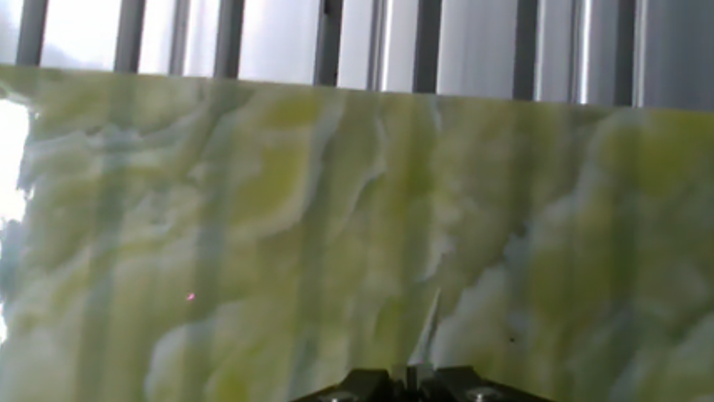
Quick check: how far is the spot at pixel (x=638, y=276) from the spot at pixel (x=494, y=366), in cm? Number only.
6.4

Compute the norm of the vector from the spot at pixel (x=252, y=174) to the spot at pixel (x=45, y=127). (Unit: cm) Number only.
8.4

Estimate how far from the lens the spot at pixel (x=464, y=347) is. (Unit: cm) Number only.
28.5

Depth reading at the spot at pixel (x=252, y=174), in cm? Number only.
30.0

Let me know the depth of the spot at pixel (x=638, y=276). (Unit: cm) Number only.
28.0

What's the depth of the spot at pixel (x=364, y=214) in this frame, in cm? Number only.
29.4

please estimate depth for the spot at pixel (x=494, y=366)
(Unit: cm) Number only.
28.3

